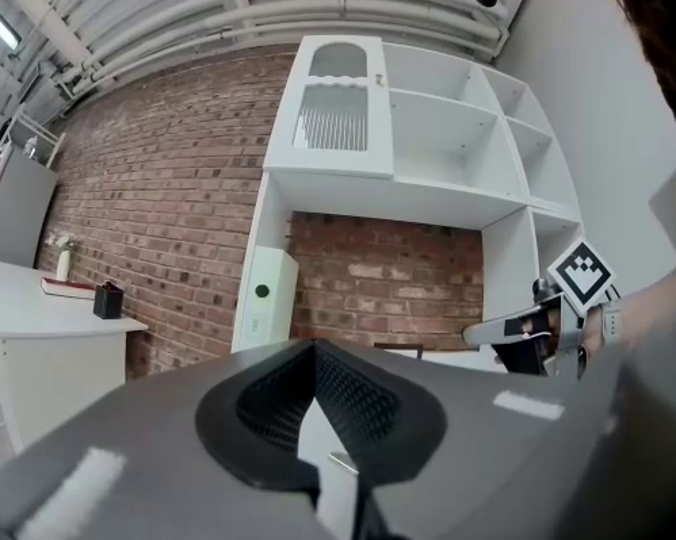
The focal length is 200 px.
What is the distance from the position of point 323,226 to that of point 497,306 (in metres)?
0.643

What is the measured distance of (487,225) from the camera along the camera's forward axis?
622 millimetres

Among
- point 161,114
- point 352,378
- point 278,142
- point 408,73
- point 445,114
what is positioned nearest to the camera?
point 352,378

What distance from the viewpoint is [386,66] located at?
0.580 m

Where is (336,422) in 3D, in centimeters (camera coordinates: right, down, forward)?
(0.1, 7.9, 9.5)

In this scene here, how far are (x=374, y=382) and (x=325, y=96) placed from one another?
0.638 m

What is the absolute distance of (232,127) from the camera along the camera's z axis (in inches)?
30.19

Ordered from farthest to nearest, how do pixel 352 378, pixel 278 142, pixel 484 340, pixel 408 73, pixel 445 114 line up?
pixel 408 73
pixel 445 114
pixel 278 142
pixel 484 340
pixel 352 378

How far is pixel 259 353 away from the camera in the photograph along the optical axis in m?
0.093

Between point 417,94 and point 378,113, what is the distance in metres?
0.187

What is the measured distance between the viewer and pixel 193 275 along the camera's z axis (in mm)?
698

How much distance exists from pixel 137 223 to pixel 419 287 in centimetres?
128.5

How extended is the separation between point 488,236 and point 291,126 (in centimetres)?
71.1

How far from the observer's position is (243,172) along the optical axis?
744mm

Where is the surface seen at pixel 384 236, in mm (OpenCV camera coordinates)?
(169, -121, 733)

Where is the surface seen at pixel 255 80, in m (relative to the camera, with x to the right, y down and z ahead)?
(-0.457, -1.074, 0.807)

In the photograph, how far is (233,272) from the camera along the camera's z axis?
0.706 metres

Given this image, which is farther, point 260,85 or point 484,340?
point 260,85

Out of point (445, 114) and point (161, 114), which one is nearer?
point (445, 114)

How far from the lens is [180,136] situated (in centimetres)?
75.8

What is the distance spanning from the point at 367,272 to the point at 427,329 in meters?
0.296

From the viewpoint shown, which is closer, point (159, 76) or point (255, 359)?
point (255, 359)

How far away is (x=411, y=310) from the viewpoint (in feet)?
2.330
